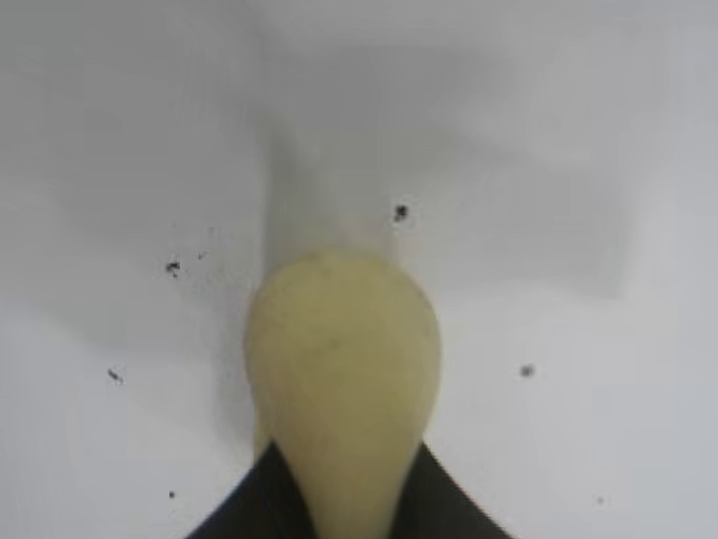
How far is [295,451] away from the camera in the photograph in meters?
0.094

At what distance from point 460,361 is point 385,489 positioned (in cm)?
5.0

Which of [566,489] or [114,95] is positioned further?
[566,489]

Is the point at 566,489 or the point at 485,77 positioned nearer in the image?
the point at 485,77

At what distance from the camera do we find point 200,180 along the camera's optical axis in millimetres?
122

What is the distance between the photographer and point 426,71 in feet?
0.377

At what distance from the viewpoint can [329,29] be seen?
0.113m

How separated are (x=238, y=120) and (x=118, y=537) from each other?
9.4 centimetres

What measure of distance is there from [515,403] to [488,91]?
0.061 metres

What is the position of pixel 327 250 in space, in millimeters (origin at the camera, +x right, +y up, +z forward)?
(-6, 4, 126)

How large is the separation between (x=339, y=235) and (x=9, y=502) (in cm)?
9.3

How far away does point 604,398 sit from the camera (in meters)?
0.135

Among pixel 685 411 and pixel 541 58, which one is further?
pixel 685 411

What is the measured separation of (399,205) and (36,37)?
0.224 ft

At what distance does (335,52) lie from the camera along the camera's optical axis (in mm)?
114

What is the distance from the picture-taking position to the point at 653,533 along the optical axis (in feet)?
0.476

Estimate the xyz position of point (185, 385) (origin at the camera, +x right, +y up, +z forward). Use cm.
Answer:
(-3.5, -2.3, 13.5)

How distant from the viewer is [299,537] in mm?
75

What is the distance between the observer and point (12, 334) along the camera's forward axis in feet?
0.434

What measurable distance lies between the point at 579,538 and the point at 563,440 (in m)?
0.024

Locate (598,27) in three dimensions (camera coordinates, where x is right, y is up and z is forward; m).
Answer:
(0.039, 0.040, 0.113)
